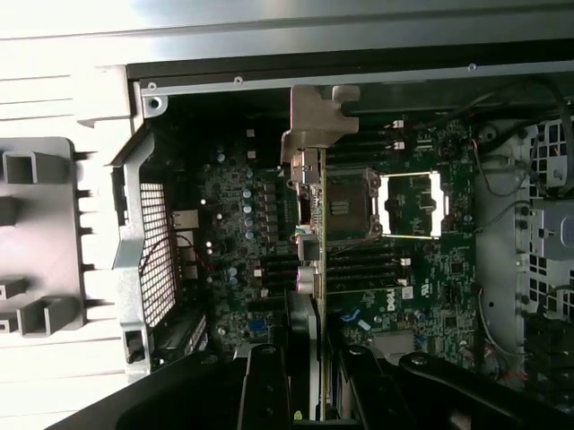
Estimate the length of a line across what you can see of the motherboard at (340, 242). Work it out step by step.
Actual span ≈ 29.0 cm
Opposite edges: (193, 246), (474, 239)
Span in the image = sqrt((474 - 193)^2 + (246 - 239)^2) = 281 px
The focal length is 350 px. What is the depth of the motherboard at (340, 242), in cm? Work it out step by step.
Depth = focal length * actual span / span in the image = 350 * 29.0 / 281 = 36.1 cm
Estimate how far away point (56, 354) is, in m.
0.39
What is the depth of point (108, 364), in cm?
38.8
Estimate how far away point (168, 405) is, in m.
0.08
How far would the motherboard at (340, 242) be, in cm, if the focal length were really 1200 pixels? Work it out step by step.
Depth = focal length * actual span / span in the image = 1200 * 29.0 / 281 = 123.8 cm
